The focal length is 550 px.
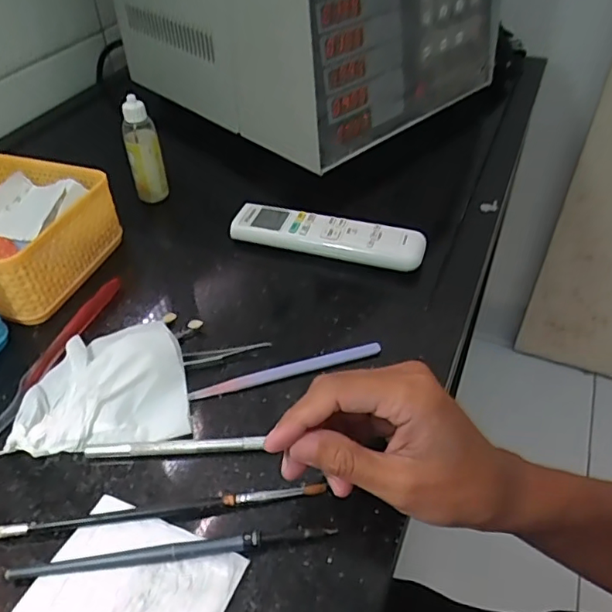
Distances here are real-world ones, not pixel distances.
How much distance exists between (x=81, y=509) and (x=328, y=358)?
179 mm

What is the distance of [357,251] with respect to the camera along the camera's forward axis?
0.490 metres

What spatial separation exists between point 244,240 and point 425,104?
0.296m

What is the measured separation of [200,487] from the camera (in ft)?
1.060

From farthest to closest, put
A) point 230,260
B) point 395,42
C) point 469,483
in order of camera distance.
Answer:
point 395,42
point 230,260
point 469,483

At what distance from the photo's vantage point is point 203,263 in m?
0.477

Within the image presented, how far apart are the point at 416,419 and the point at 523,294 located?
3.928 ft

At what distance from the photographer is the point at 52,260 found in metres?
0.414

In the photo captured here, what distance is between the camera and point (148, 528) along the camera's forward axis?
304 millimetres

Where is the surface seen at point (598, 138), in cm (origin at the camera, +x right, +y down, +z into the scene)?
(56.0, -32.2, 105.2)

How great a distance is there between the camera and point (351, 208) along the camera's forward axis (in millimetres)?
663

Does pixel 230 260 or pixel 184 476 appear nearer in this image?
pixel 184 476

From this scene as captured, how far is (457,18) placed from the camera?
0.650 metres

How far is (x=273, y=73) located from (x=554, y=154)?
77.3cm

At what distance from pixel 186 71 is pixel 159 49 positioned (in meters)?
0.050

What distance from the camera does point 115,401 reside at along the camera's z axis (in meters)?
0.341

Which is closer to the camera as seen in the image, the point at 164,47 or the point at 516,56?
the point at 164,47

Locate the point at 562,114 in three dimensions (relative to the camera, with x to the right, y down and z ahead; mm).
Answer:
(478, -357, 1021)

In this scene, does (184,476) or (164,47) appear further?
(164,47)

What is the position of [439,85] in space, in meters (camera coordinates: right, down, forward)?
(0.162, -0.267, 0.664)

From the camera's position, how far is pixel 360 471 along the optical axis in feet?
0.889

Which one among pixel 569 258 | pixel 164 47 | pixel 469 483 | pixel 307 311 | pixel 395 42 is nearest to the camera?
pixel 469 483

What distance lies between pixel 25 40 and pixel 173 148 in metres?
0.417
